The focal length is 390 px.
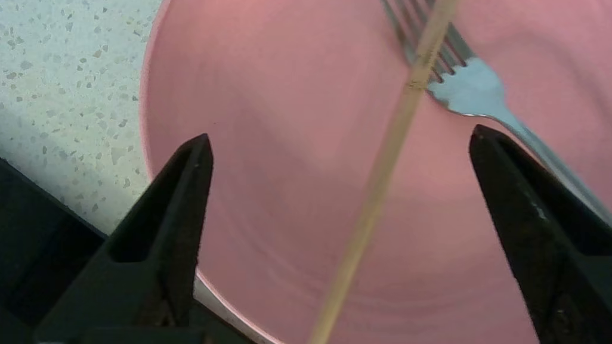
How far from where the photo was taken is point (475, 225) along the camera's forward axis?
156 mm

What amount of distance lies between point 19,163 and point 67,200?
0.087 feet

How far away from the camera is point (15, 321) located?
0.496 feet

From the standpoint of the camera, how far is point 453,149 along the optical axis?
15.9 cm

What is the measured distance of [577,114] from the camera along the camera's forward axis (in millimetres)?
158

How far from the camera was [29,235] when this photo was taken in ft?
0.51

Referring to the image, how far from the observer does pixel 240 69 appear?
6.30 inches

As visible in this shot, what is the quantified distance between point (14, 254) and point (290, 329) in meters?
0.12

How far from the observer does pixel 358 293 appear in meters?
0.15

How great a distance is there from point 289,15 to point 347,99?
0.143 feet

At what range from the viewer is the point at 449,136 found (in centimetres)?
15.9

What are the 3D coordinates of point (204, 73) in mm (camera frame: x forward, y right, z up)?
(155, -41, 40)

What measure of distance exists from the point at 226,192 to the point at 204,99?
38 mm

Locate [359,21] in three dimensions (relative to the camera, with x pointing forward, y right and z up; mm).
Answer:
(164, 23, 65)

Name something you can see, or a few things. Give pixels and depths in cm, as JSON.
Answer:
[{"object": "fork", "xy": [459, 83], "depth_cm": 15.7}, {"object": "pink plate", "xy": [256, 125], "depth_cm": 15.9}]
